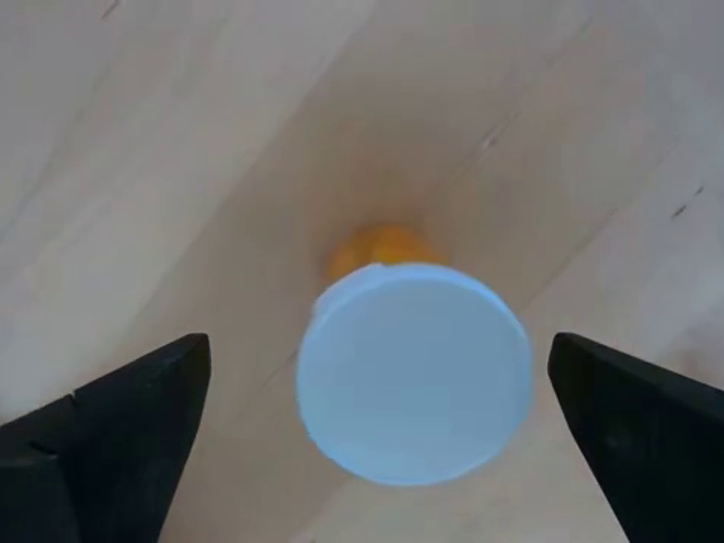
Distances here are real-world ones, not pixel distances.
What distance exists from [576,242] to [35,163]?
0.546 ft

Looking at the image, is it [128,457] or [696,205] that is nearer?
[128,457]

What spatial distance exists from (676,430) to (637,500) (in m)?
0.02

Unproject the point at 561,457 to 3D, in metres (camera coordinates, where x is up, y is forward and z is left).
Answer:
(-0.067, 0.180, -0.072)

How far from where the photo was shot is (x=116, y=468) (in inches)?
2.67

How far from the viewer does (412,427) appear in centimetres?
9.4

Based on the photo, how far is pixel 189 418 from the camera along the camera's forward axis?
9.3 cm

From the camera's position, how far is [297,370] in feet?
0.30

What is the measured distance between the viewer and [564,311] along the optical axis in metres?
0.16

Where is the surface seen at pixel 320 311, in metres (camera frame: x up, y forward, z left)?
(-0.008, 0.094, 0.008)

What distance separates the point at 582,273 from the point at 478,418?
0.277 ft

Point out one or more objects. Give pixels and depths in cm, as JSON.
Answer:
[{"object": "orange bottle", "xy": [412, 362], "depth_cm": 9.1}]

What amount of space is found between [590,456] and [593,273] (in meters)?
0.08

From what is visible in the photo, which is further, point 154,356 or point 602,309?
point 602,309

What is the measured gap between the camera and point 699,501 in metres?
0.07

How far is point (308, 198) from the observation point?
0.483ft

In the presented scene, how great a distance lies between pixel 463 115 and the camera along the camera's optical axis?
0.14m
